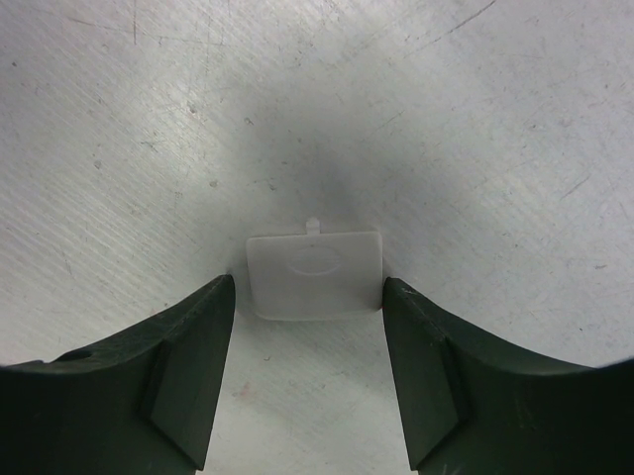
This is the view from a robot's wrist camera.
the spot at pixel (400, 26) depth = 11.5 centimetres
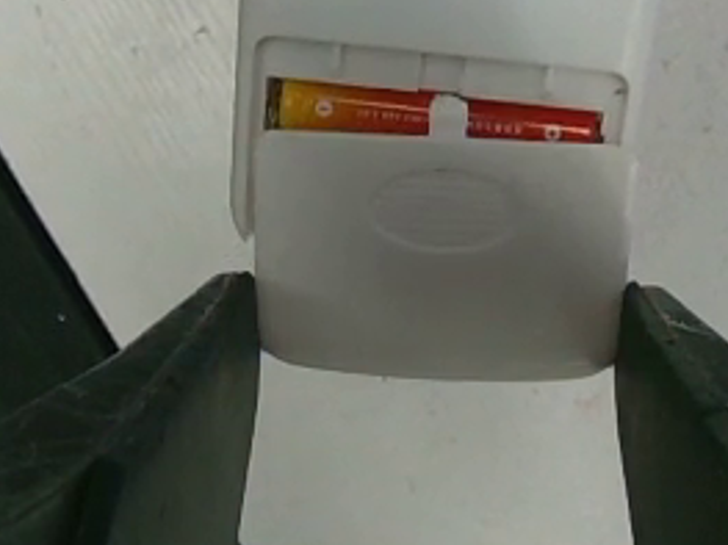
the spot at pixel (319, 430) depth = 36.2 centimetres
